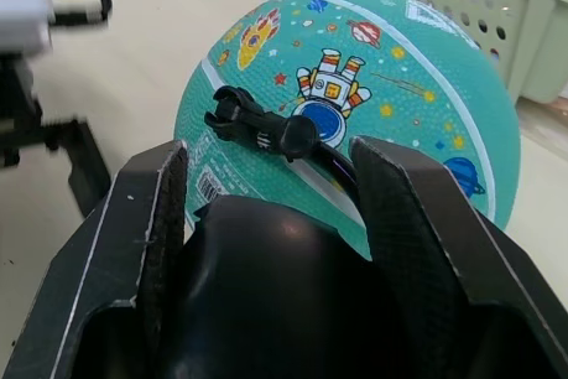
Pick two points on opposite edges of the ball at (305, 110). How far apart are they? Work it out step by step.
True size ≈ 15.1 cm
Endpoints: (186, 90), (519, 147)
Size in the image = √((519 - 186)² + (147 - 90)²) = 338 px
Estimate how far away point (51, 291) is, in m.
0.06
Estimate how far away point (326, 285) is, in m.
0.07
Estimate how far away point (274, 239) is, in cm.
7.6
